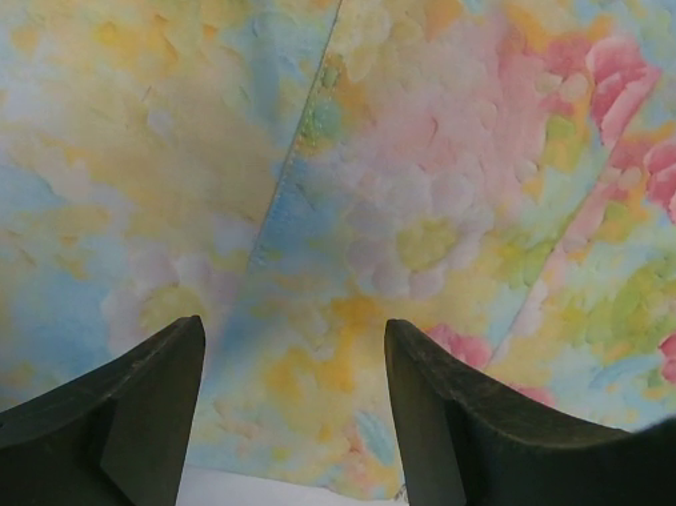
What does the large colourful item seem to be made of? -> Thin, quilted-looking fabric
Along the viewing direction, how far away is pixel x=520, y=32? Report lengths in cm. -> 16.3 centimeters
What's the z-distance of pixel x=54, y=329 from the camera? Report lengths in cm. -> 18.2 centimeters
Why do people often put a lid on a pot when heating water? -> A lid keeps heat in, so the water boils sooner.
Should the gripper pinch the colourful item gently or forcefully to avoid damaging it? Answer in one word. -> Gently
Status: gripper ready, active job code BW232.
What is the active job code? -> BW232
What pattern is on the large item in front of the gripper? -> It has a pastel pattern of flowers and leaves.
Checking: how far is pixel x=167, y=388 from my camera right now? Report lengths in cm. -> 11.1 centimeters
is the cloth located at x=418, y=145 further away than 7 centimeters from cam
Write 1 for yes and 0 for no. -> 1
